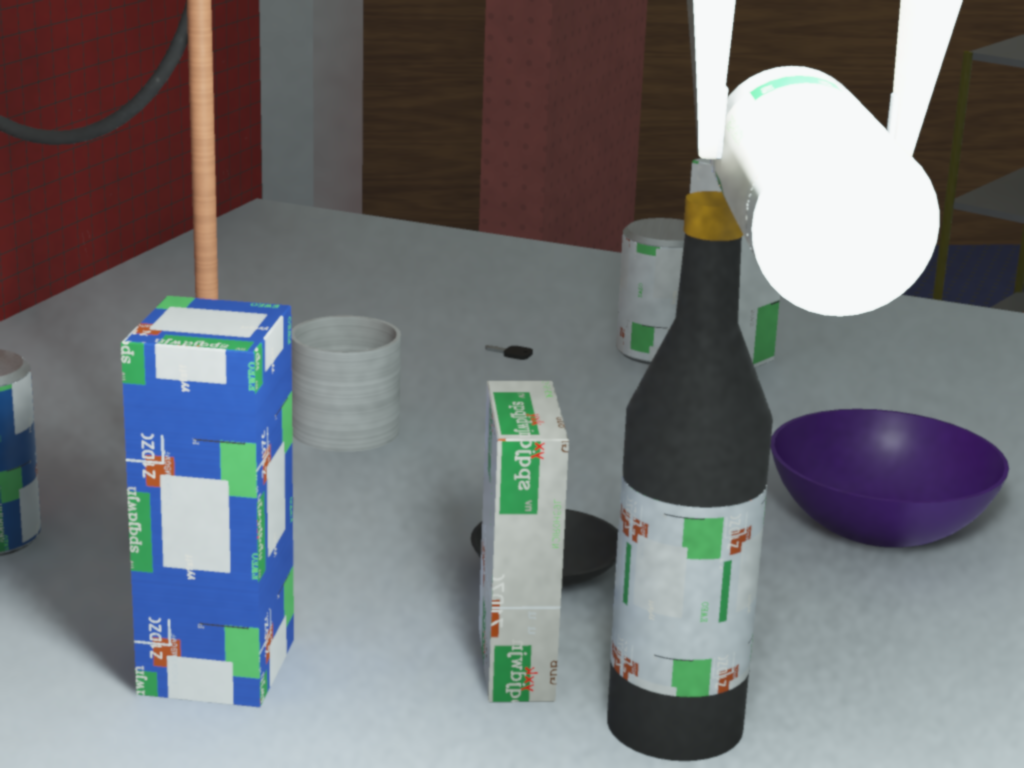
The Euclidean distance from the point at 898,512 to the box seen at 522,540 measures 305 mm.
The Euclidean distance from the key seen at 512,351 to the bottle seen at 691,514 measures 637 mm.
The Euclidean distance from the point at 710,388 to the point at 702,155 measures 235 mm.
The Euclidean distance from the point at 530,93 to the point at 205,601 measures 2383 mm.
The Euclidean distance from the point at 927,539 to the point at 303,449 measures 455 mm.
